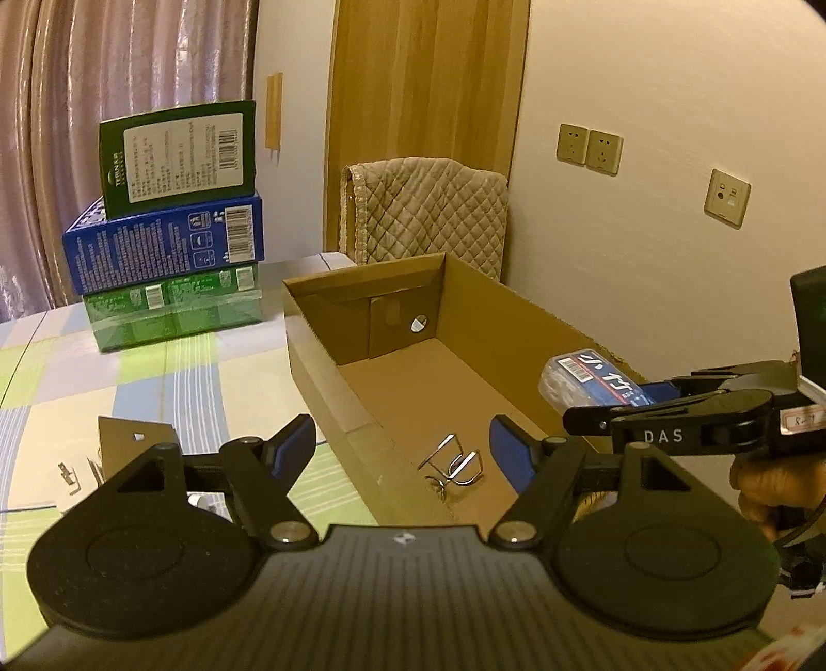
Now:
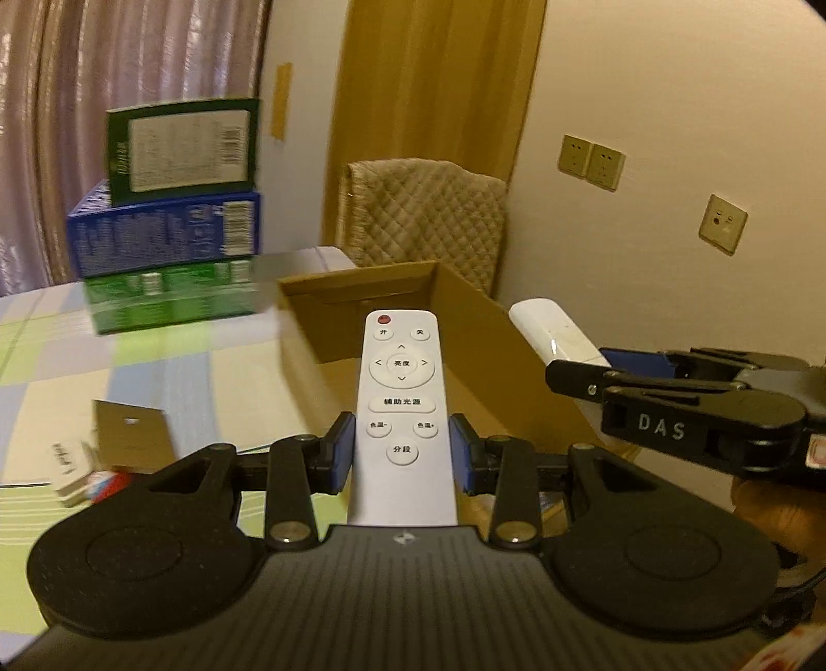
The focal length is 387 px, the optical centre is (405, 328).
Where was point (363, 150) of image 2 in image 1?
[360, 154]
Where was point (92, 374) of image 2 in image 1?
[96, 393]
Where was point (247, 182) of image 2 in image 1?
[246, 186]
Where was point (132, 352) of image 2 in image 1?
[137, 368]
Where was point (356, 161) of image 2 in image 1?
[355, 164]
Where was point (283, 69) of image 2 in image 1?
[273, 80]
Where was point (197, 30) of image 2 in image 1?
[185, 48]
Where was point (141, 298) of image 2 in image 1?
[144, 312]
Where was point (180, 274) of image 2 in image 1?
[183, 285]
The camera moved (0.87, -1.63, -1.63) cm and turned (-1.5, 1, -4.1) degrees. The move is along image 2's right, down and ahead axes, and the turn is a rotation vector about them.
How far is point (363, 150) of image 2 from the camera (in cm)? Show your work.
Match in image 1: (360, 154)
Lens distortion: too large to triangulate
Depth by eye ≈ 70.7 cm
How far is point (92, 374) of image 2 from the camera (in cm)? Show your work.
Match in image 1: (96, 393)
Lens distortion: too large to triangulate
Depth by eye ≈ 37.9 cm
